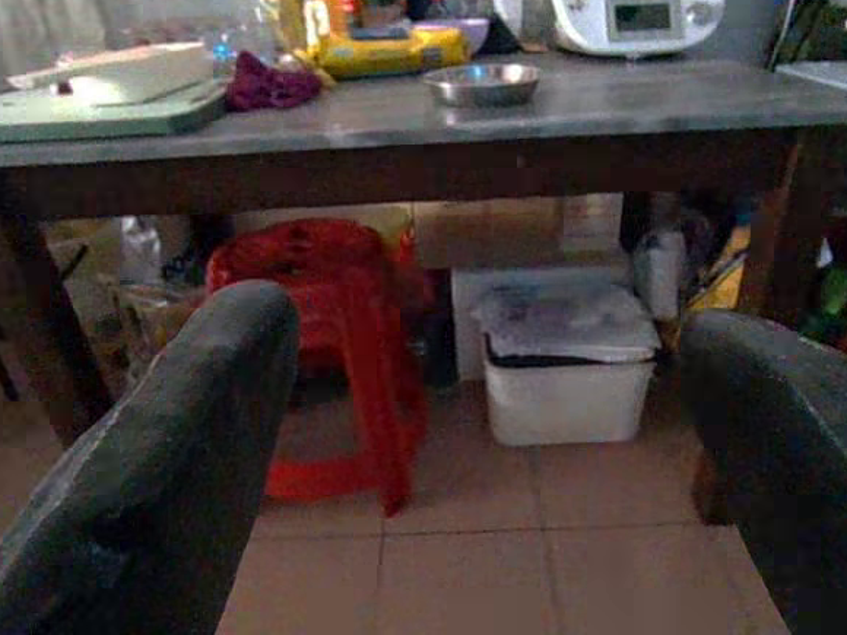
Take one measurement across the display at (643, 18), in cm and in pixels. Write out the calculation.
True size ≈ 8.6 cm
Endpoints: (616, 18), (671, 18)
Apparent size = 671 − 616 = 55 px
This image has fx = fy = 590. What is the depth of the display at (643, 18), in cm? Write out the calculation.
Depth = focal length × true size / apparent size = 590 × 8.6 / 55 = 92.3 cm
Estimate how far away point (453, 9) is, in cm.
116.8
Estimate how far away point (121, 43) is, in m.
1.190
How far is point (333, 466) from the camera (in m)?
0.977
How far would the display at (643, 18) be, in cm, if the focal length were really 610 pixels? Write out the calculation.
Depth = focal length × true size / apparent size = 610 × 8.6 / 55 = 95.4 cm
